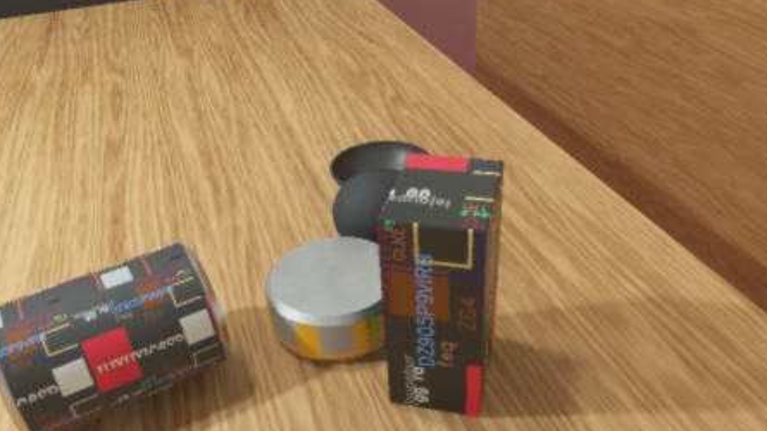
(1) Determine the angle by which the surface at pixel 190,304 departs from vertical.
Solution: 40°
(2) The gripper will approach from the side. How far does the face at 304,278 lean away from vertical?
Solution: 90°
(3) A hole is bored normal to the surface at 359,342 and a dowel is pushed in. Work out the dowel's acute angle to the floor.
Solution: 0°
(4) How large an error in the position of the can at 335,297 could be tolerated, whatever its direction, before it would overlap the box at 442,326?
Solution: 0.6 centimeters
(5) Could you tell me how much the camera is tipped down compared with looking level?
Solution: 33°
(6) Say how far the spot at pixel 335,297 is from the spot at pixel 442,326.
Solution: 8.5 centimeters
